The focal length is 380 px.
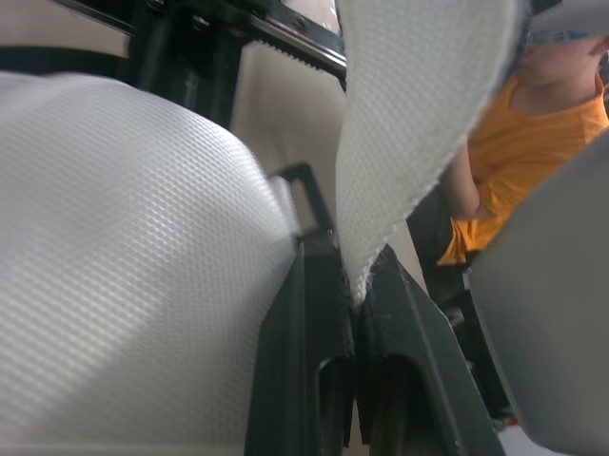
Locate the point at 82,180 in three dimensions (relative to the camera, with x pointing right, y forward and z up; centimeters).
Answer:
(-4.3, 7.0, 0.9)

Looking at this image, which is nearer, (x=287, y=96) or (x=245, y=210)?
(x=245, y=210)

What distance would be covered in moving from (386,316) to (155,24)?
0.109 metres

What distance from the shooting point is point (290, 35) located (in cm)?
12.8

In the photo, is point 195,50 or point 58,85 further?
point 195,50

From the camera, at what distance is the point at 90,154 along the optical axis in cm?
7.4

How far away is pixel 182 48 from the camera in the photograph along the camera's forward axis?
11.5 centimetres

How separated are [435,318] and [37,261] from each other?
6.7 centimetres

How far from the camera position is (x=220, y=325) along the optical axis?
72 millimetres

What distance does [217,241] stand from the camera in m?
0.079

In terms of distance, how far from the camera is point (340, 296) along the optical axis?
6.2 cm

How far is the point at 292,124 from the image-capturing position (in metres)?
0.227

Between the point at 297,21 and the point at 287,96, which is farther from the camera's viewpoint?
the point at 287,96

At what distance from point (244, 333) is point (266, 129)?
15.3 centimetres

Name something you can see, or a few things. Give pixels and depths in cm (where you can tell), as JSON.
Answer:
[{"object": "white strap", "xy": [418, 124]}, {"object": "orange shirt", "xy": [532, 142], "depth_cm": 86.0}]

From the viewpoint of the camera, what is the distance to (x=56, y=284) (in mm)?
61

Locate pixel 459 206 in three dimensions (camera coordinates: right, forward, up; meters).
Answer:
(0.362, 0.890, 0.046)
